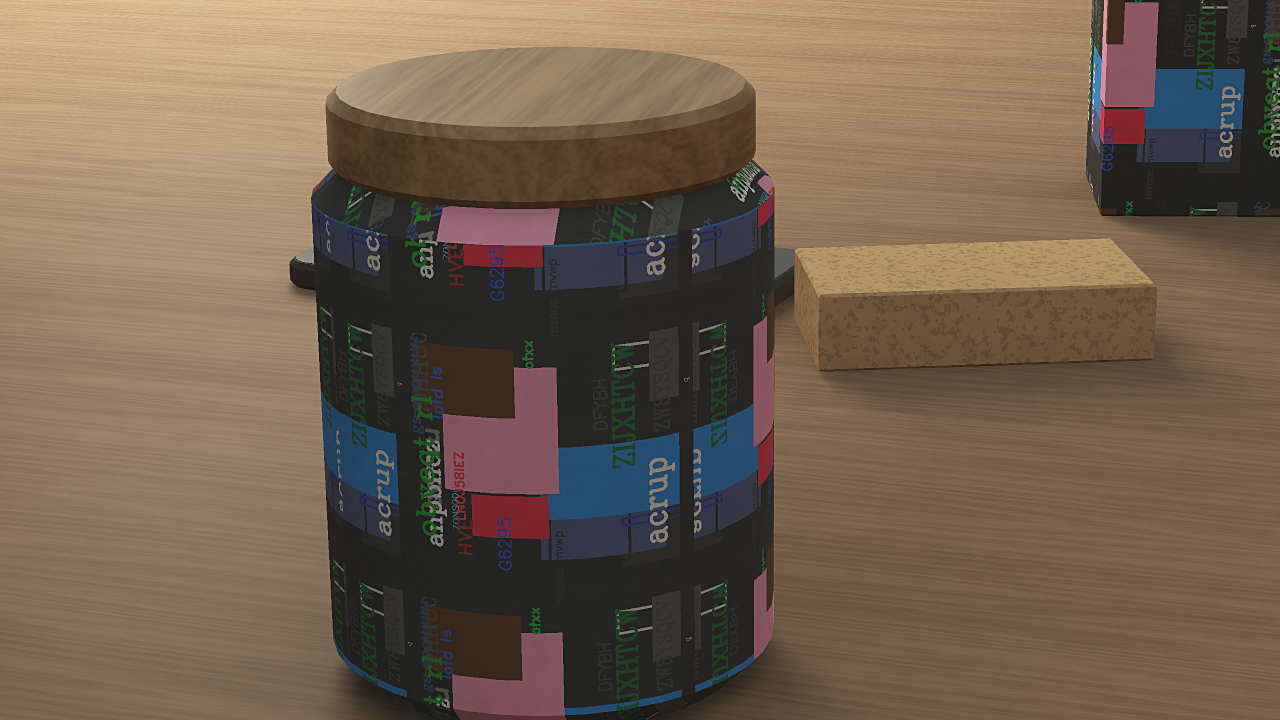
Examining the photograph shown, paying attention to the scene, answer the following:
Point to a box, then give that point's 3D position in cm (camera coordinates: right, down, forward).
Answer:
(973,305), at (8.9, -1.5, 71.3)

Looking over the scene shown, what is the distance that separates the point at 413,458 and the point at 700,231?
0.219 ft

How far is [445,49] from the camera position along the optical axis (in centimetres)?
117.8

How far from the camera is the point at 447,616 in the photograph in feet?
1.616

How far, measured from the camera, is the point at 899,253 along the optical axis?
749mm

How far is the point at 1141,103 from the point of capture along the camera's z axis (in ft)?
2.830

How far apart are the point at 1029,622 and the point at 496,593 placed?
0.405 ft

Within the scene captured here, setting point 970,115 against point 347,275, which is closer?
point 347,275

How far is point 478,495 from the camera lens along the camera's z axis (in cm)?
48.3

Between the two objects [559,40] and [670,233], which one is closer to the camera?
[670,233]

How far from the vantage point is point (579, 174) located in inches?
18.44

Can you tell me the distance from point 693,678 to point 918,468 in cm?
15.3

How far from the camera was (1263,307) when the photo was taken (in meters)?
0.770

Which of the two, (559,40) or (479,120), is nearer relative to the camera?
(479,120)

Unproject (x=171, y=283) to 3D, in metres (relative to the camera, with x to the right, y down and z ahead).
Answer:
(-0.142, -0.023, 0.810)

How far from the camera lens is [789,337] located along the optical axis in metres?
0.747

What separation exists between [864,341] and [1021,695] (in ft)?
0.693

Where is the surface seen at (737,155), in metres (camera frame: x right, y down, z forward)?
(0.018, -0.038, 0.490)
